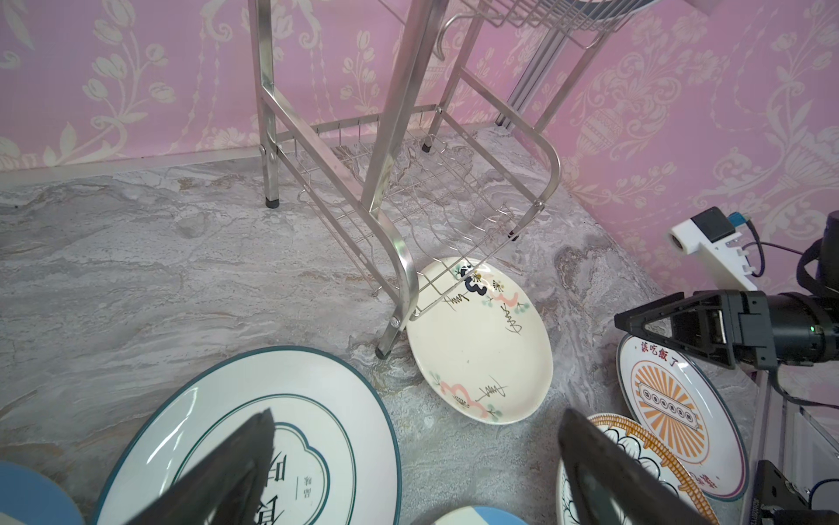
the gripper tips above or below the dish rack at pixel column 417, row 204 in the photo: below
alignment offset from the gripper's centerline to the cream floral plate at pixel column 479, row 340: 3 inches to the right, then 7 inches down
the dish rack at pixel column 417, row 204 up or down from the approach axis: down
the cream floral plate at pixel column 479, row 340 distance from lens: 15 inches
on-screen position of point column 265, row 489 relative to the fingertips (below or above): below
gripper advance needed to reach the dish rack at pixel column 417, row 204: 16 inches
